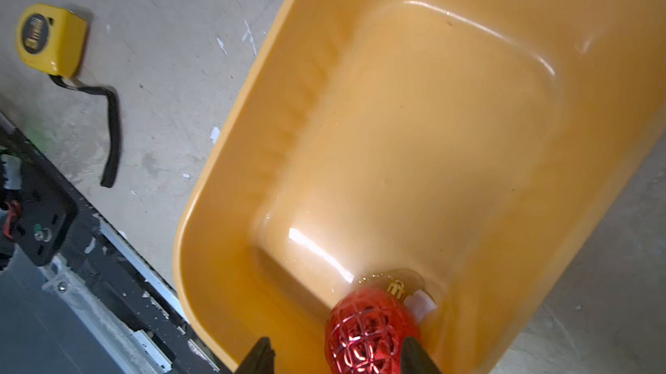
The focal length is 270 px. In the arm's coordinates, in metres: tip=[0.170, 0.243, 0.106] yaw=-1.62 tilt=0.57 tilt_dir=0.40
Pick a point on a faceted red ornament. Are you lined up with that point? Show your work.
Faceted red ornament: at (370, 323)
Where the gripper would land: (364, 304)
Offset right in the image ≈ 0.004 m
Offset up in the image ≈ -0.007 m
Image right, in the arm's axes = (cos(yaw), sin(yaw)) = (cos(-1.62), sin(-1.62)) = (-0.049, -0.999)
Image up, in the arm's axes = (-sin(yaw), cos(yaw)) = (0.999, -0.049)
Move = offset right * image right + offset up * image up = 0.004 * (-0.049, -0.999) + (-0.007) * (0.999, -0.049) = (-0.007, -0.004) m
Goal = tip + move = (0.170, 0.243) + (-0.007, -0.004) = (0.163, 0.239) m
Length of the move = sqrt((-0.007)^2 + (-0.004)^2) = 0.008 m
Lined up (within 0.02 m)? 0.008 < 0.02, so yes
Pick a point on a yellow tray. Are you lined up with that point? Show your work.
Yellow tray: at (461, 97)
Where the gripper would land: (364, 304)
Offset right in the image ≈ 0.056 m
Offset up in the image ≈ 0.116 m
Image right, in the arm's axes = (cos(yaw), sin(yaw)) = (cos(-1.62), sin(-1.62)) = (-0.049, -0.999)
Image up, in the arm's axes = (-sin(yaw), cos(yaw)) = (0.999, -0.049)
Move = offset right * image right + offset up * image up = 0.056 * (-0.049, -0.999) + 0.116 * (0.999, -0.049) = (0.113, -0.062) m
Goal = tip + move = (0.170, 0.243) + (0.113, -0.062) = (0.283, 0.181) m
Length of the move = sqrt(0.113^2 + (-0.062)^2) = 0.129 m
Lined up (within 0.02 m)? 0.129 >= 0.02, so no
